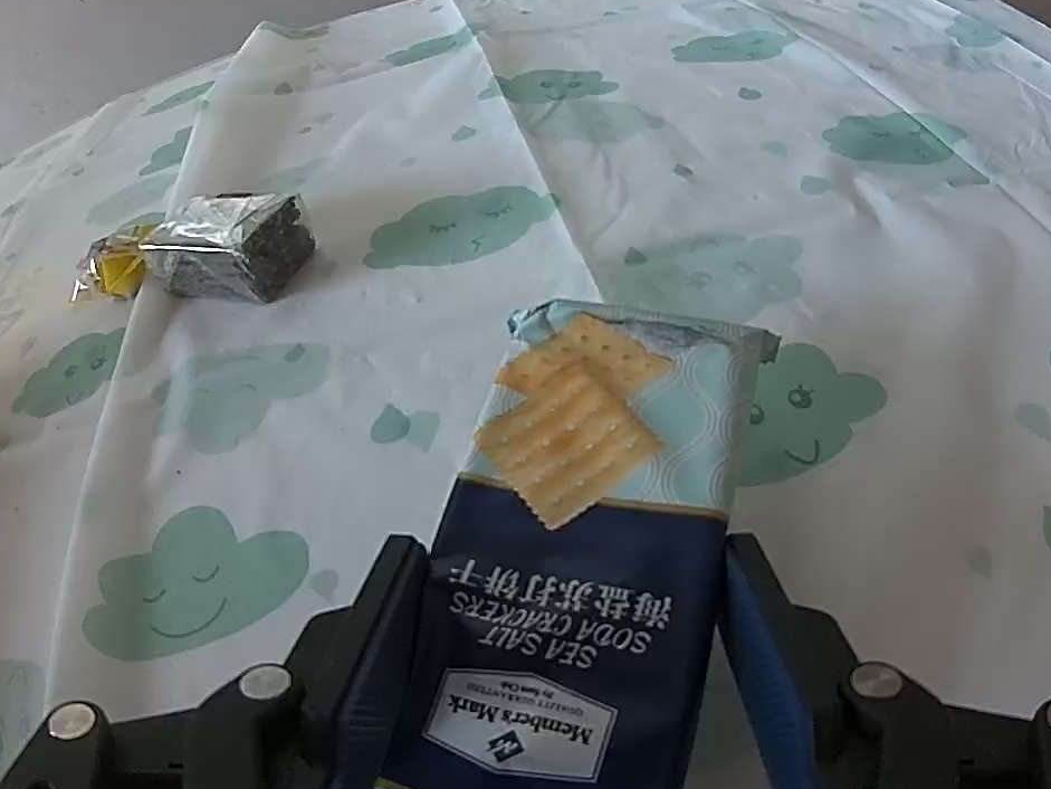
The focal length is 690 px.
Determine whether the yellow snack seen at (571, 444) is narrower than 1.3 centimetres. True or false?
False.

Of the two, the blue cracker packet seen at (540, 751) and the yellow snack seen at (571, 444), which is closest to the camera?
blue cracker packet

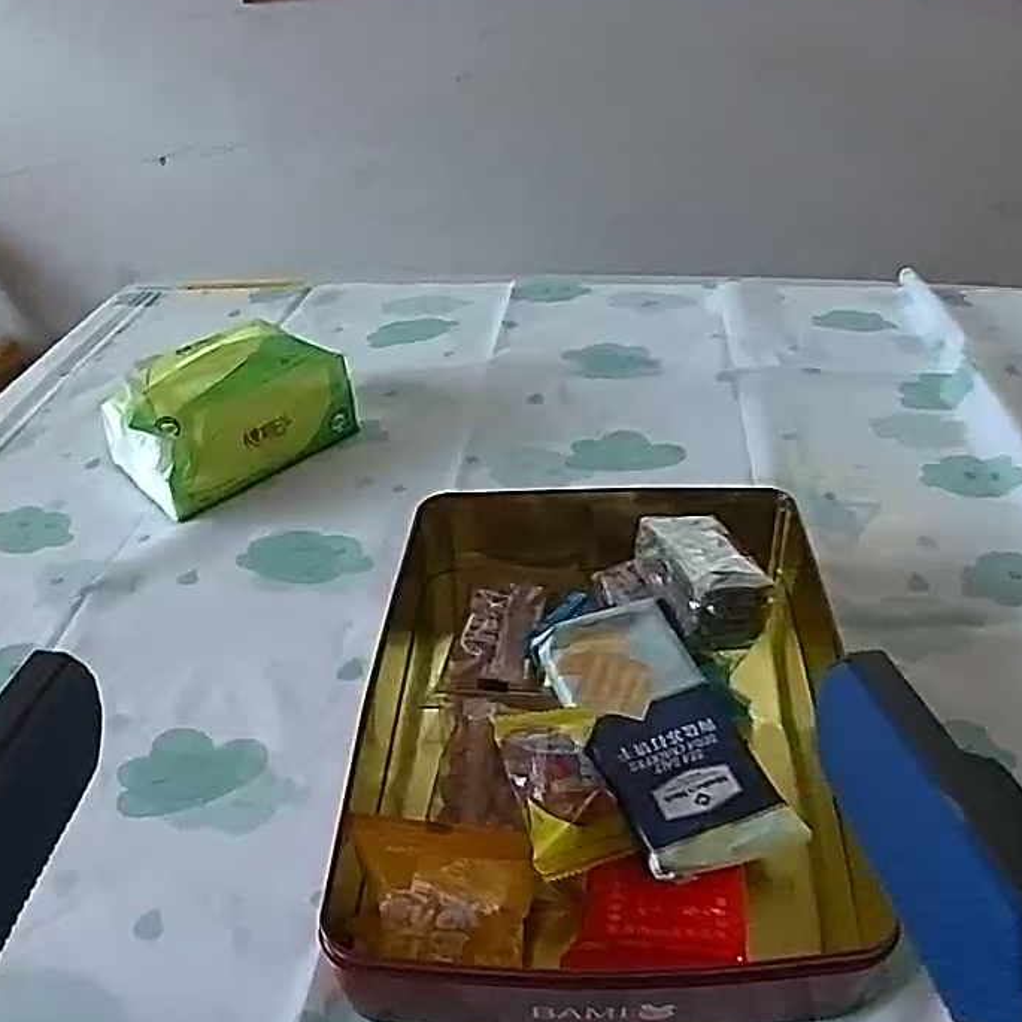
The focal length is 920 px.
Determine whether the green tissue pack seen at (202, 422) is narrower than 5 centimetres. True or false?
False.

